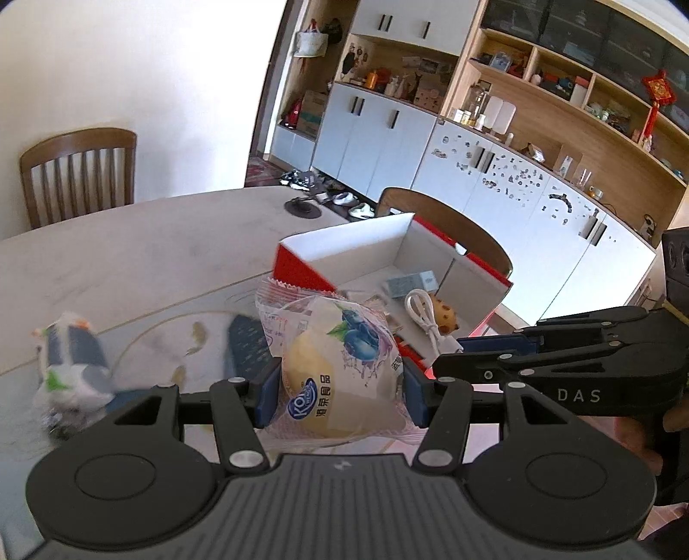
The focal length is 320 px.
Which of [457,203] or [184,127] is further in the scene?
[457,203]

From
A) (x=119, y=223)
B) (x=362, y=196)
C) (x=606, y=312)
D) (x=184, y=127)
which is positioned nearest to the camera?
(x=606, y=312)

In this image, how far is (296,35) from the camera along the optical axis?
2305 millimetres

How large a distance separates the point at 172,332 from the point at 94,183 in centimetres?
96.6

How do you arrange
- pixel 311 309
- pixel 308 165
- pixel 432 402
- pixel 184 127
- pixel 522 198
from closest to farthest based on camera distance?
pixel 432 402 → pixel 311 309 → pixel 184 127 → pixel 522 198 → pixel 308 165

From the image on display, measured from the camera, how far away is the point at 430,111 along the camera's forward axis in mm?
1891

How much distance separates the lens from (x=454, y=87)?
173.0cm

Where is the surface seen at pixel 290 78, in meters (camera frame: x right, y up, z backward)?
(-0.484, 1.997, -2.594)

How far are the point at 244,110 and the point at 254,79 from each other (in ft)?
0.471

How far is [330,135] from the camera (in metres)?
2.481

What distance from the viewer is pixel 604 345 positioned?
122 mm

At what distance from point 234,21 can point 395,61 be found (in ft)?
5.900

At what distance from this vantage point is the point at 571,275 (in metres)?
1.601

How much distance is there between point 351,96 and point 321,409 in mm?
2612

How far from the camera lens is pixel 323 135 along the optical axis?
8.312 feet

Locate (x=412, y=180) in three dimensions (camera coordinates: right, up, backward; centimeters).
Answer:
(49.9, 75.0, -215.0)

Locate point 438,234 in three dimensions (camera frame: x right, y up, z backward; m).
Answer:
(0.160, 0.087, -0.510)

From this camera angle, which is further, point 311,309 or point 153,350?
point 153,350

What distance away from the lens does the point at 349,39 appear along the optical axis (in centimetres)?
206.1

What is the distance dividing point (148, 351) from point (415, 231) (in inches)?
17.45

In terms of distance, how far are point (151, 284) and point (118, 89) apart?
91.5cm

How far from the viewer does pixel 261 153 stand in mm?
3048

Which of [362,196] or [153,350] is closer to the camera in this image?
[153,350]
